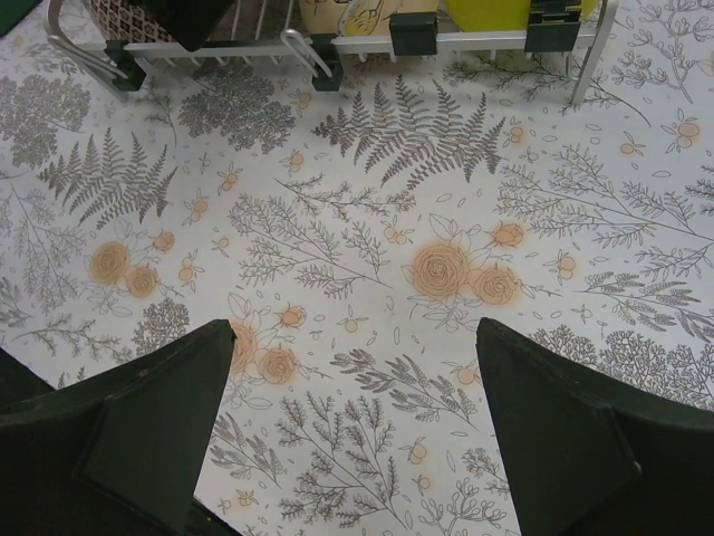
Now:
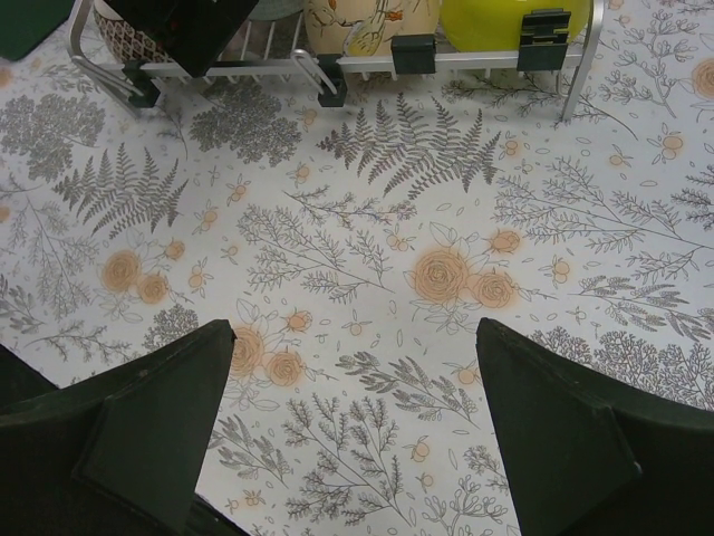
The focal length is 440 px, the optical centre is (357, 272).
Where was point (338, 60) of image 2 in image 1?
[333, 40]
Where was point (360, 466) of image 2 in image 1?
[356, 467]
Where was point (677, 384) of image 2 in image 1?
[686, 387]
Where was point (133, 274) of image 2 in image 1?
[121, 266]
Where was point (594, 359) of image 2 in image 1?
[599, 359]
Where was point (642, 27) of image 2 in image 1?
[659, 3]
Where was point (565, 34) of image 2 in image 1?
[577, 11]
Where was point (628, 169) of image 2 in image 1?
[640, 158]
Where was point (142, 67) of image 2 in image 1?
[126, 47]
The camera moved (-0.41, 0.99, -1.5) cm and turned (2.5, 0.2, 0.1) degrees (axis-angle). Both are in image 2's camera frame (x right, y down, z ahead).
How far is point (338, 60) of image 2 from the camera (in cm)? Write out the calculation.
Same point in image 1: (333, 40)
Lens distortion: small
Corrected for the turn = (333, 40) rotated by (-2.5, -0.2, -0.1) degrees = (332, 64)
Shift in x = 332 - 338 = -6 px, too small to triangulate
Depth: about 33.1 cm
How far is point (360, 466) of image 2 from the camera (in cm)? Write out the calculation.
Same point in image 1: (356, 467)
Lens distortion: small
Corrected for the turn = (356, 467) rotated by (-2.5, -0.2, -0.1) degrees = (355, 490)
Shift in y = 490 - 466 = 24 px
Pixels from centre = 490 - 272 = 218 px
Depth = (focal length * move down - pixels from centre * move ahead) / shift = (440 * 0.99 - 218 * (-1.5)) / 24 = (435.6 - (-327)) / 24 = 762.6 / 24 = 31.8 cm
